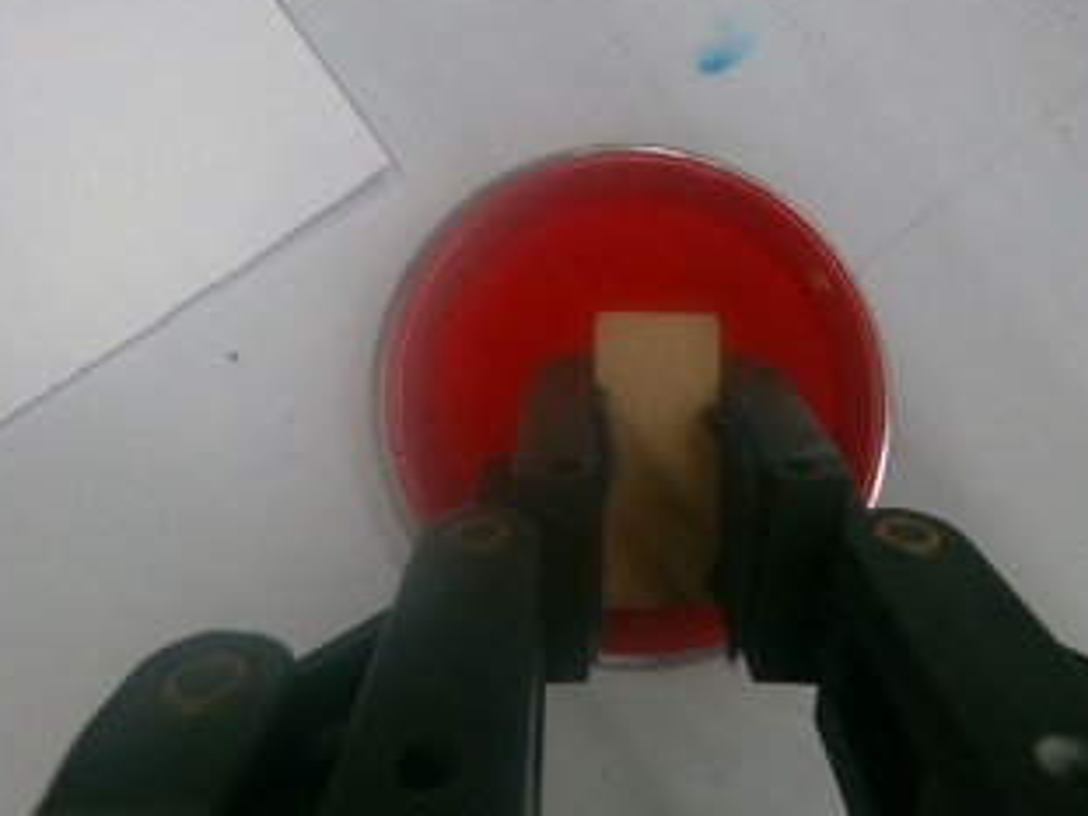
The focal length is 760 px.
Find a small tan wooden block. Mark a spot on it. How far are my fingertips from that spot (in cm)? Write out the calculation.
Where the fingertips would meet: at (646, 439), depth ≈ 11.2 cm
Small tan wooden block: at (655, 351), depth ≈ 9.3 cm
Ahead = object depth - fingertip depth = 9.3 - 11.2 = -1.9 cm
Right of the fingertips ≈ 0.0 cm
Down from the fingertips ≈ -1.2 cm
Total distance = sqrt(ahead^2 + right^2 + down^2) = sqrt((-1.9)^2 + 0.0^2 + (-1.2)^2) = 2.2 cm
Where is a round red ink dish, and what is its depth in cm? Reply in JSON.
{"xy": [610, 229], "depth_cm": 12.0}
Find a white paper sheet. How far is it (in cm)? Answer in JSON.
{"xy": [106, 127], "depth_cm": 12.3}
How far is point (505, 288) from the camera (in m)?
0.117
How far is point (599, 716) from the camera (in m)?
0.121
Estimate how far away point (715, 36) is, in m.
0.138
